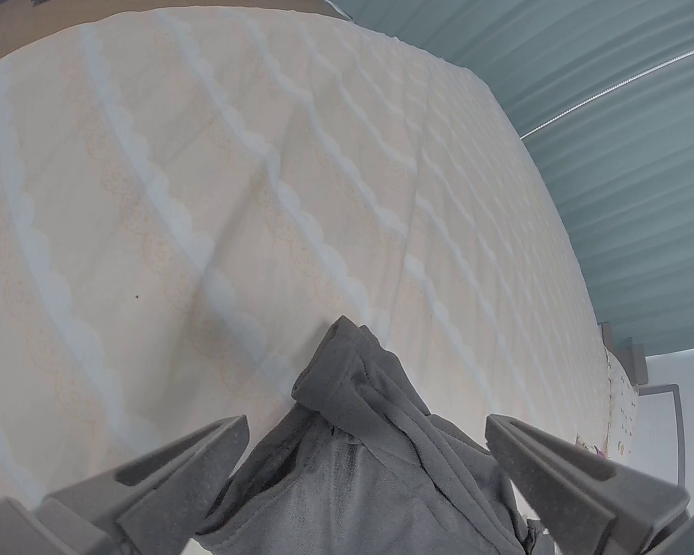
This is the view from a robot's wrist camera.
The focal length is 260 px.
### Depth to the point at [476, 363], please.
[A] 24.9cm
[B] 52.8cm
A

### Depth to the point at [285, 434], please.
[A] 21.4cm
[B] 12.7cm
B

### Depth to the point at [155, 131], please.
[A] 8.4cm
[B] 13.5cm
B

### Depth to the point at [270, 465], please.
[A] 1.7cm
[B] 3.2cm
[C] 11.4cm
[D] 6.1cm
C

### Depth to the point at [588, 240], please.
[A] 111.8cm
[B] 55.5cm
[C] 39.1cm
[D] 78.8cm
A

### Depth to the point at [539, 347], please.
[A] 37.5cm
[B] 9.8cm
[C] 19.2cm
A

